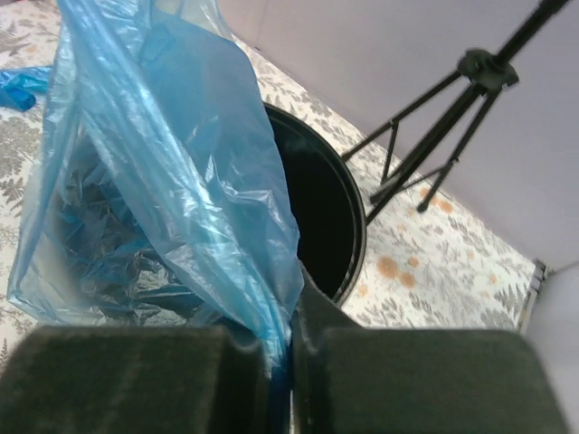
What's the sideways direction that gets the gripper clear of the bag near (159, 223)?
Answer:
Right.
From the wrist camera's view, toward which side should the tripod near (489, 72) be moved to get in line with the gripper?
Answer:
Left.
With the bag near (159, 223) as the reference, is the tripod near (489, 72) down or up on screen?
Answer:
Up.
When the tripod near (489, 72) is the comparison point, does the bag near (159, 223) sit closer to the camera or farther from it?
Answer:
Closer.
